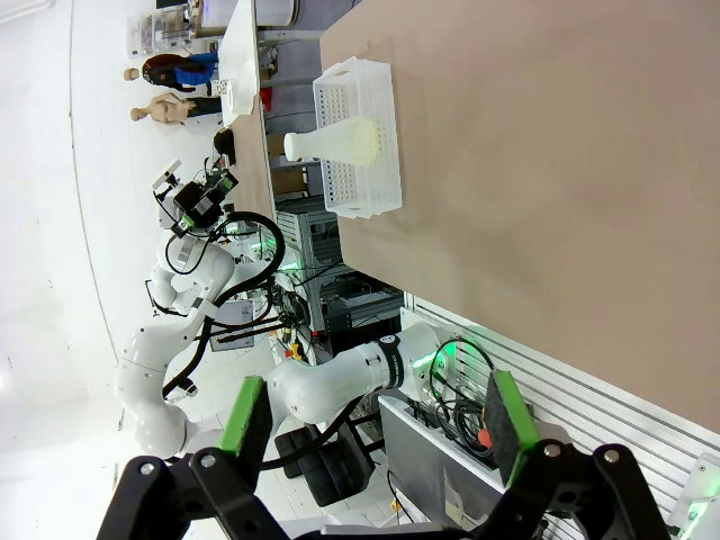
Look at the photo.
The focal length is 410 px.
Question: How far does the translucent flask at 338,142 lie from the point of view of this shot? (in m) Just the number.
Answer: 0.849

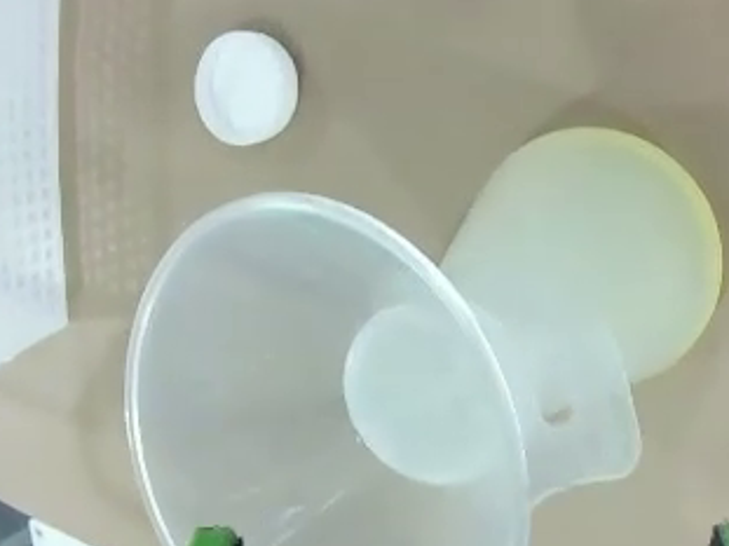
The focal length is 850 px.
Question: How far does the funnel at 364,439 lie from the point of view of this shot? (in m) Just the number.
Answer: 0.211

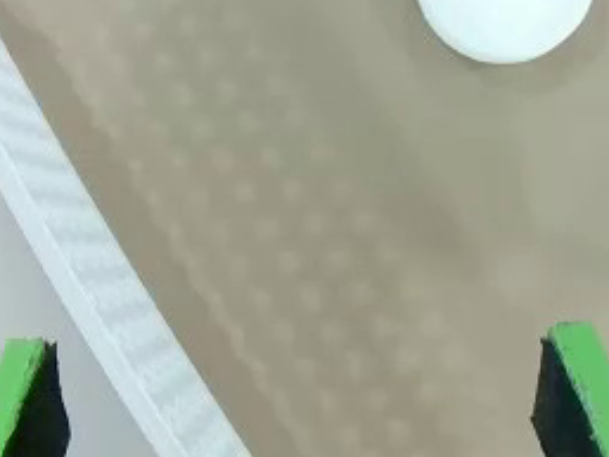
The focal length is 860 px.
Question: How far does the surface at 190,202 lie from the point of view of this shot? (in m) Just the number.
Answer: 0.257

